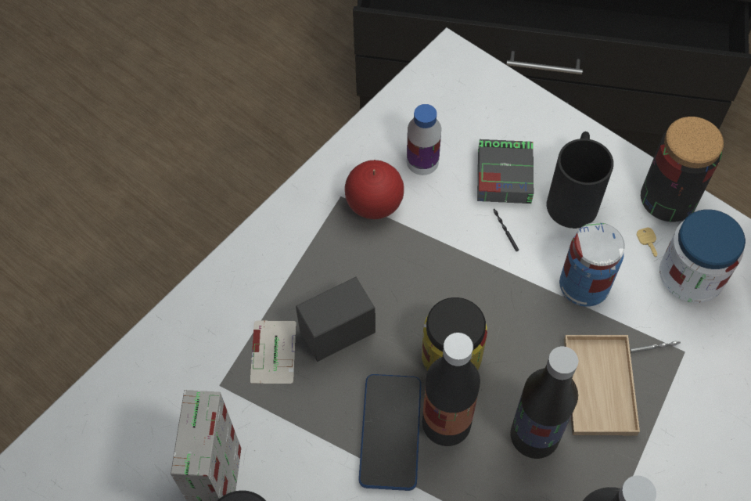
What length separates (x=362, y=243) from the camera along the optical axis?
1400 mm

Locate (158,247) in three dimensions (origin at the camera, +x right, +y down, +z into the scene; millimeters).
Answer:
(-515, -6, 2479)

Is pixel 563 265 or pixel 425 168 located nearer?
pixel 563 265

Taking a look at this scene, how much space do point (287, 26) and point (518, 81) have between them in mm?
1396

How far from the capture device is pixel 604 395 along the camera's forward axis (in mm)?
1290

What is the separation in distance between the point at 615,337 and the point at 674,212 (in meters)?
0.197

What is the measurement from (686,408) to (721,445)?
0.059 meters

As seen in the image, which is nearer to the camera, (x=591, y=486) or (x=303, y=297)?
(x=591, y=486)

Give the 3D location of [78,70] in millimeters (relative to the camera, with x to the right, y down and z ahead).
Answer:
(-778, -470, 2738)

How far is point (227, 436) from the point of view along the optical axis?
1.159 meters

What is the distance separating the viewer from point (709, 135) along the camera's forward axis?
1307 millimetres

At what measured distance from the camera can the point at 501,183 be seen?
1414 mm

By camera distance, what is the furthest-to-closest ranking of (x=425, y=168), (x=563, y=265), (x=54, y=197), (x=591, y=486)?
1. (x=54, y=197)
2. (x=425, y=168)
3. (x=563, y=265)
4. (x=591, y=486)

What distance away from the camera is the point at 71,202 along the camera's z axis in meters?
2.542

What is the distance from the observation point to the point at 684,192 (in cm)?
134.3

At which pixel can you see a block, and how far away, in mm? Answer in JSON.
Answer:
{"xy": [336, 318], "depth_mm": 1264}

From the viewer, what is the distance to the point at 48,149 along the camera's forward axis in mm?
2619

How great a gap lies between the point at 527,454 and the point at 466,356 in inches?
9.48

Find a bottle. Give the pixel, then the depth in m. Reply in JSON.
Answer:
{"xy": [546, 405], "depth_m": 1.122}
